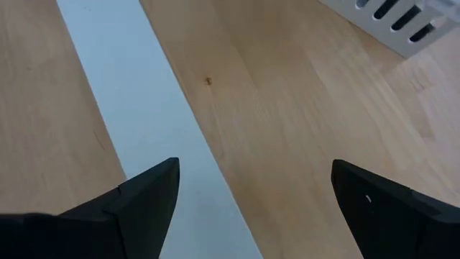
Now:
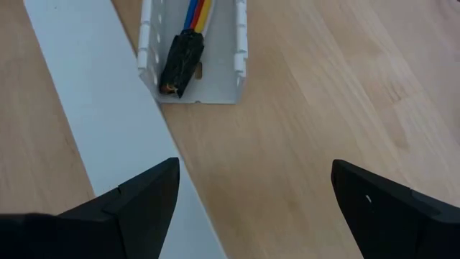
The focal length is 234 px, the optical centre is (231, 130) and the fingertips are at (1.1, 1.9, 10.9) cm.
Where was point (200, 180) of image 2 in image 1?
[228, 172]
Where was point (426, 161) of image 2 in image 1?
[453, 150]
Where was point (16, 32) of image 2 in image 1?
[51, 32]
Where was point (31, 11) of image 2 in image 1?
[64, 11]
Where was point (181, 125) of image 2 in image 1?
[205, 116]
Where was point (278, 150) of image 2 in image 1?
[302, 142]
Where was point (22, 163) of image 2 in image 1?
[57, 160]
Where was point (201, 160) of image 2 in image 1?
[227, 152]
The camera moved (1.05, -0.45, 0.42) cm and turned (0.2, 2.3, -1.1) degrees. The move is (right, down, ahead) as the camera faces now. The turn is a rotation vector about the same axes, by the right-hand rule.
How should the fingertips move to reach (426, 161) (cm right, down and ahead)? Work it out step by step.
Same point in image 1: (453, 150)
Lens distortion: small
Corrected for the turn = (453, 150) rotated by (-0.2, -2.3, 1.1) degrees = (435, 154)
Disparity in x = 435 − 426 = 9 px, too small to triangulate
Depth by eye ≈ 17.5 cm
Right of the camera ≈ 14.8 cm
Down from the camera ≈ 2.4 cm
From the fingertips = (right, down, depth) − fingertips = (14.8, 2.4, 17.5) − (1.1, 1.9, 10.9) = (13.7, 0.5, 6.6) cm
If I closed now, would that point be between the fingertips? no
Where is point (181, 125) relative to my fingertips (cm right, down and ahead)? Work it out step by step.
Same point in image 1: (205, 116)
Lens distortion: small
Corrected for the turn = (205, 116) rotated by (-0.2, -2.3, 1.1) degrees = (196, 116)
Disparity in x = 196 − 181 = 15 px
Pixels from centre = 196 − 231 = -35 px
Depth = (focal length × move right − pixels from centre × move ahead) / disparity = (234 × 1.05 − (-35) × 0.42) / 15 = (245.7 − (-14.7)) / 15 = 260.4 / 15 = 17.4 cm
Right of the camera = (x − centre x) × depth / focal length = (181 − 231) × 17.4 / 234 = -3.7 cm
Down from the camera = (y − centre y) × depth / focal length = (125 − 130) × 17.4 / 234 = -0.4 cm
From the fingertips = (right, down, depth) − fingertips = (-3.7, -0.4, 17.4) − (1.1, 1.9, 10.9) = (-4.8, -2.3, 6.5) cm
If I closed now, would that point be between the fingertips? no
